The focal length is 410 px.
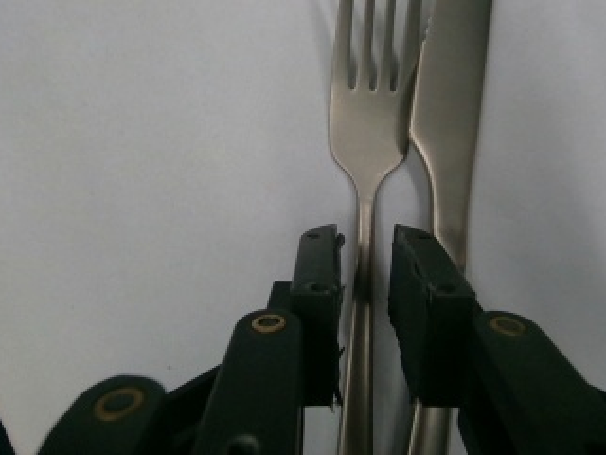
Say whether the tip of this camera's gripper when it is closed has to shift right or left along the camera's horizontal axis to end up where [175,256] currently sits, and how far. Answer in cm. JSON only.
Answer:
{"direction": "left", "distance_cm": 5.1}

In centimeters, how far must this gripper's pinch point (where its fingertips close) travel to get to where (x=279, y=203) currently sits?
2.5

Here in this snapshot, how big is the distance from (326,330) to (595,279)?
0.09m

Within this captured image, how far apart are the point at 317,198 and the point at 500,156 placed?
0.176 feet

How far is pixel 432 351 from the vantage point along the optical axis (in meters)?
0.07

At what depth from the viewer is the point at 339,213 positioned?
11.6cm

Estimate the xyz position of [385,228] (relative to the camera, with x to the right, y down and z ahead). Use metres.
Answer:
(0.023, 0.000, 0.116)

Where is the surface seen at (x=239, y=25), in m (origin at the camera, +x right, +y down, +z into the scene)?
(-0.018, -0.057, 0.117)

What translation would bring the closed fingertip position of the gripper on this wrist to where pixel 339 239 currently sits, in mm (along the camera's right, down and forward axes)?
(-4, -3, 2)

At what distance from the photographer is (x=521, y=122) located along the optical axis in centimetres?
11.4

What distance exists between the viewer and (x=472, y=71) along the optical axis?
0.11 meters

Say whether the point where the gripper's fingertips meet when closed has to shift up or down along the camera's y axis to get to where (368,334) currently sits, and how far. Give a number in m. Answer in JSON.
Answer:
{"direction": "down", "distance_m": 0.023}

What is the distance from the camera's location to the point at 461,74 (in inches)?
4.38

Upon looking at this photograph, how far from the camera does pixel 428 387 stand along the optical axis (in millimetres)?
72

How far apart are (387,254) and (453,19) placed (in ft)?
0.22

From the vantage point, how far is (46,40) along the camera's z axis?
12.0 cm

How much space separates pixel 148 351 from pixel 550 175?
0.410ft

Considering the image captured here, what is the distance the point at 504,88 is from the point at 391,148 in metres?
0.04

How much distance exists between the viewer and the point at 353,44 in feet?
0.38

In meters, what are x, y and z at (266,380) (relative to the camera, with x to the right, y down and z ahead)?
(-0.005, 0.021, 0.056)

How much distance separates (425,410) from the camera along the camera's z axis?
106mm

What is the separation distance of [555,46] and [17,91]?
15.3 cm
